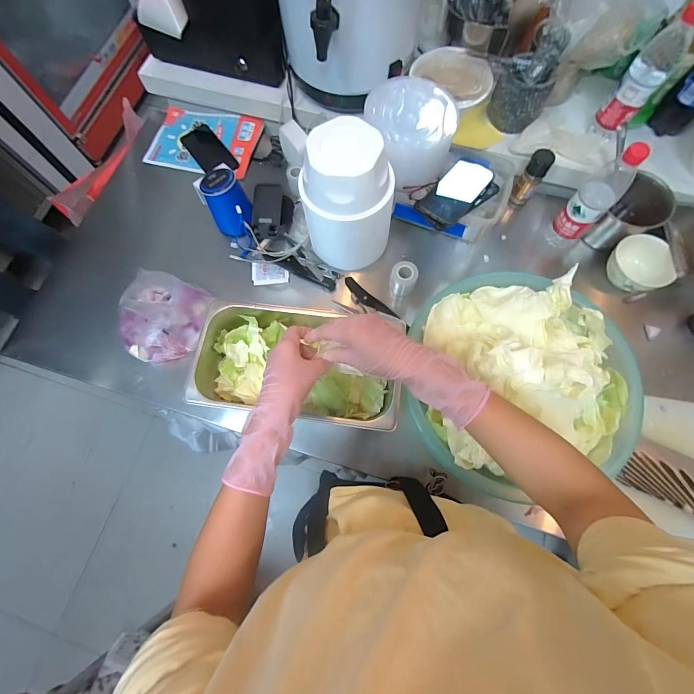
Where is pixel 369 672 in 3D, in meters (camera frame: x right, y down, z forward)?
(0.013, 0.193, 0.203)

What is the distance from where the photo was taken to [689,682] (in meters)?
0.170

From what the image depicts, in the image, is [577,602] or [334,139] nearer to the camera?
[577,602]

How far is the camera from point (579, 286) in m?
0.811

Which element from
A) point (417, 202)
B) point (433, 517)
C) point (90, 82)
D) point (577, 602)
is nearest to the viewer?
point (577, 602)

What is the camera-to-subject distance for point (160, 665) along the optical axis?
0.253 metres

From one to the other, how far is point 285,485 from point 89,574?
0.793 metres

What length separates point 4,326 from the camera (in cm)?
154.4

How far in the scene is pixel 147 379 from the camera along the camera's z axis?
1404 mm

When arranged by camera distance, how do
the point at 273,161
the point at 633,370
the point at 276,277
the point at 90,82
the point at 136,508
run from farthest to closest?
the point at 90,82
the point at 136,508
the point at 273,161
the point at 276,277
the point at 633,370

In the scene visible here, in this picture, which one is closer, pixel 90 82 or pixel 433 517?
pixel 433 517

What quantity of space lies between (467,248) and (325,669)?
746mm

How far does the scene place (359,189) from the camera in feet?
1.738

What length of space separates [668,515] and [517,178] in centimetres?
68.1

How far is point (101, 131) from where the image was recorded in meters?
1.799

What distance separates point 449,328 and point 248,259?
461 mm

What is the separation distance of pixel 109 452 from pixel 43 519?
0.335 meters

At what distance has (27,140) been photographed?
151.1 cm

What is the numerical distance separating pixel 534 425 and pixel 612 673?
189 millimetres

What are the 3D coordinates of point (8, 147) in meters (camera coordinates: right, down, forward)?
(-1.440, -0.848, 1.458)

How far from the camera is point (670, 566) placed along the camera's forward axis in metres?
0.227

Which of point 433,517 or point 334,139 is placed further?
point 334,139

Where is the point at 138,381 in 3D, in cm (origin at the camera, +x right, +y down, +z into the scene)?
(-85.9, 14.2, 141.1)
